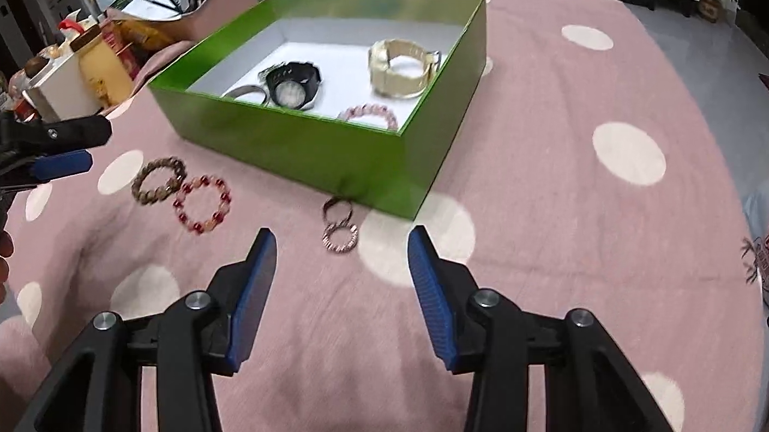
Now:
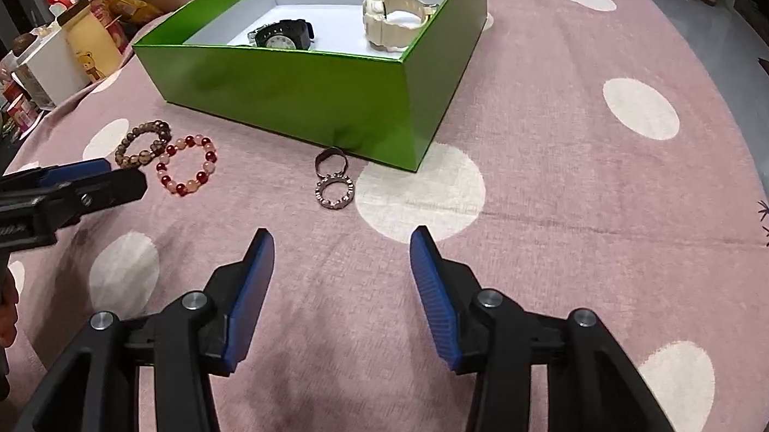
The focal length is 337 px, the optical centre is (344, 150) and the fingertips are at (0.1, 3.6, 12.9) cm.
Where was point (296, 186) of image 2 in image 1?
[305, 230]
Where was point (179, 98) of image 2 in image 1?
[192, 136]
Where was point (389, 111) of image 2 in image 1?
[390, 161]
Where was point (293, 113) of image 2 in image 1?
[301, 159]
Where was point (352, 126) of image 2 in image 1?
[356, 175]
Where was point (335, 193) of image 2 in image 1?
[341, 238]
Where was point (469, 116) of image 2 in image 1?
[464, 166]
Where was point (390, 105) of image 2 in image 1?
[391, 155]
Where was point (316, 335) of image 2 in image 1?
[322, 364]
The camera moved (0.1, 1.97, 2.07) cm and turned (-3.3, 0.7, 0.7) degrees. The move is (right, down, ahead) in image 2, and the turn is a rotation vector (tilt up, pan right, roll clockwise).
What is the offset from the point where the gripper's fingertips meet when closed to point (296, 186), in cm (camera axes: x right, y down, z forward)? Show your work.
Match in image 1: (305, 230)
Lens distortion: too large to triangulate
Depth ≈ 20.1 cm
Right of the camera = (x - centre x) · depth / focal length = (296 - 344) · 20.1 / 337 = -2.9 cm
Down from the camera = (y - centre y) · depth / focal length = (186 - 150) · 20.1 / 337 = 2.1 cm
From the fingertips = (right, down, depth) - fingertips = (-2.9, 2.1, 20.1) - (0.1, 3.6, 12.9) = (-3.0, -1.5, 7.2) cm
Between the fingers? no
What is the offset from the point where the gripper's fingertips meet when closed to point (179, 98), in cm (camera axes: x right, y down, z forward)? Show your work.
Match in image 1: (192, 136)
Lens distortion: too large to triangulate
Depth ≈ 28.7 cm
Right of the camera ≈ -15.5 cm
Down from the camera ≈ -4.8 cm
From the fingertips = (right, down, depth) - fingertips = (-15.5, -4.8, 28.7) - (0.1, 3.6, 12.9) = (-15.6, -8.4, 15.8) cm
Between the fingers? no
